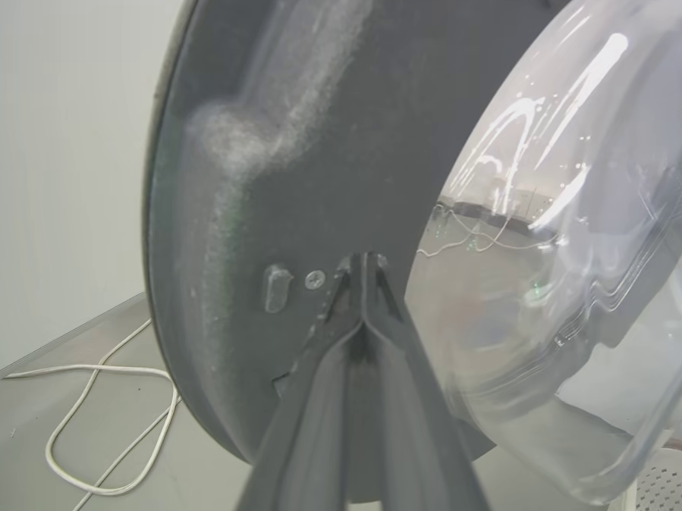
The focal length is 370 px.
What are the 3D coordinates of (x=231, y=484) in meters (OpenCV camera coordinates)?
(-0.165, 0.348, 0.596)

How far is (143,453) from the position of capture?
0.663 meters

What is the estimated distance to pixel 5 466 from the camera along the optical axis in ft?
2.174

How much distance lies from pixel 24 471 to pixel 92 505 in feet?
0.515

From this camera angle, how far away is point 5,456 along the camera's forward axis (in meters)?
0.678

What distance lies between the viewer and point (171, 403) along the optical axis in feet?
2.410

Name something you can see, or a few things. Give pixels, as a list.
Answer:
- pale wall (11, 166)
- white cable (94, 431)

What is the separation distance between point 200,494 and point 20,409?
16.98 inches

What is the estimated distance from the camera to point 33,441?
0.704 meters

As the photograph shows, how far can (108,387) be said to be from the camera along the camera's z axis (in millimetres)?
783

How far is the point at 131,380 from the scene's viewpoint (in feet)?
2.599

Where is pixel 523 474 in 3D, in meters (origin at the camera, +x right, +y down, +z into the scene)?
(0.282, 0.344, 0.565)

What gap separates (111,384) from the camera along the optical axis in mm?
788
